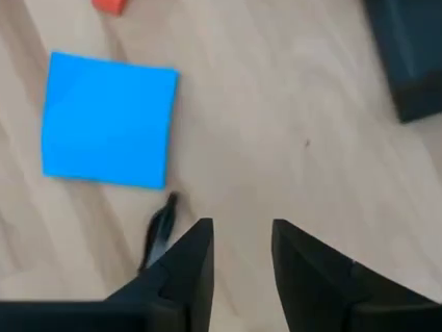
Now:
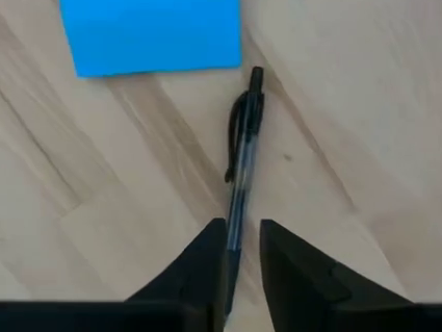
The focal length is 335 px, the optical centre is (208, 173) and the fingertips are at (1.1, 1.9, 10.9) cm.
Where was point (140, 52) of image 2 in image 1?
[93, 166]
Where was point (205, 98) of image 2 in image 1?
[134, 205]
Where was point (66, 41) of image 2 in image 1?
[40, 149]
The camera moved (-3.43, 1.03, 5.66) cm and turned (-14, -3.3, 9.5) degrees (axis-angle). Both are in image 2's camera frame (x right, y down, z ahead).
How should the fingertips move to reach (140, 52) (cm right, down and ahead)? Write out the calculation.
Same point in image 1: (93, 166)
Lens distortion: small
Corrected for the turn = (93, 166) rotated by (14, 3.3, -9.5) degrees = (105, 101)
Parallax in y = 101 − 52 = 49 px
Pixels from centre = 101 − 173 = -72 px
Depth = (focal length × move down − pixels from centre × move ahead) / parallax = (335 × 1.03 − (-72) × 5.66) / 49 = (345.05 − (-407.52)) / 49 = 752.57 / 49 = 15.4 cm
Right of the camera = (x − centre x) × depth / focal length = (140 − 208) × 15.4 / 335 = -3.1 cm
Down from the camera = (y − centre y) × depth / focal length = (52 − 173) × 15.4 / 335 = -5.6 cm
From the fingertips = (right, down, depth) − fingertips = (-3.1, -5.6, 15.4) − (1.1, 1.9, 10.9) = (-4.2, -7.5, 4.5) cm
Between the fingers? no
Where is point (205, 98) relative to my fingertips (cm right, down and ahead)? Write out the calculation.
Same point in image 1: (134, 205)
Lens distortion: small
Corrected for the turn = (134, 205) rotated by (14, 3.3, -9.5) degrees = (153, 133)
Parallax in x = 153 − 205 = -52 px
Pixels from centre = 153 − 208 = -55 px
Depth = (focal length × move right − pixels from centre × move ahead) / parallax = (335 × (-3.43) − (-55) × 5.66) / (-52) = (-1149.05 − (-311.3)) / (-52) = -837.75 / (-52) = 16.1 cm
Right of the camera = (x − centre x) × depth / focal length = (205 − 208) × 16.1 / 335 = -0.1 cm
Down from the camera = (y − centre y) × depth / focal length = (98 − 173) × 16.1 / 335 = -3.6 cm
From the fingertips = (right, down, depth) − fingertips = (-0.1, -3.6, 16.1) − (1.1, 1.9, 10.9) = (-1.2, -5.5, 5.2) cm
Between the fingers? no
